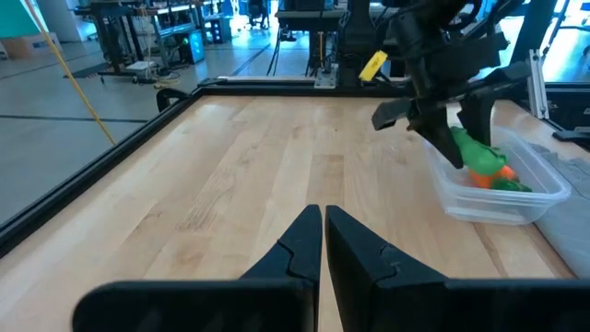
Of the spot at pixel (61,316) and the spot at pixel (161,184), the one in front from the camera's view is the spot at pixel (61,316).
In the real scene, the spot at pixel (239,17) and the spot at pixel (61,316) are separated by 544.7 centimetres, point to point.
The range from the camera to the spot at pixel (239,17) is 494.2 centimetres.
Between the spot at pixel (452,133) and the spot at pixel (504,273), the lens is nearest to the spot at pixel (504,273).
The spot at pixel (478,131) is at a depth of 35.0 centimetres.
